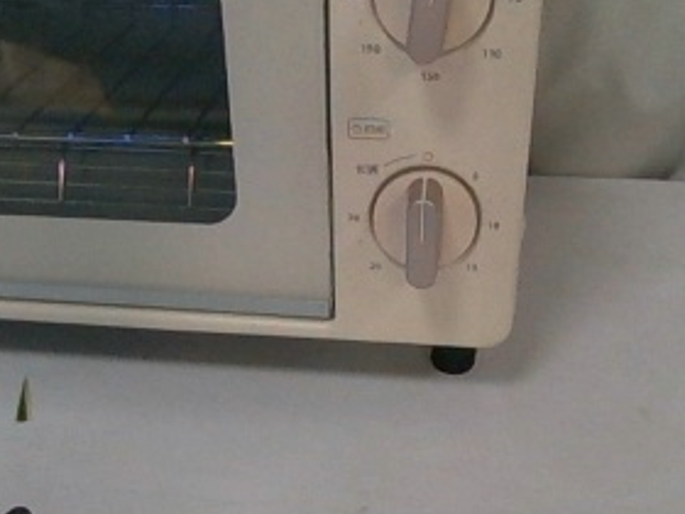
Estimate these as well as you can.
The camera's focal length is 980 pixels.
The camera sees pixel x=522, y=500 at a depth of 0.321 metres.
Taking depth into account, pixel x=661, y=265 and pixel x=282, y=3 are 0.247 metres apart.
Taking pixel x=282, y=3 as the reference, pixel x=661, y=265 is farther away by 0.161 metres.
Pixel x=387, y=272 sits 0.338 metres from the camera.
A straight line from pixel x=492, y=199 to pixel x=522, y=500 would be 0.101 metres long.
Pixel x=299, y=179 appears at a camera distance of 0.329 metres.
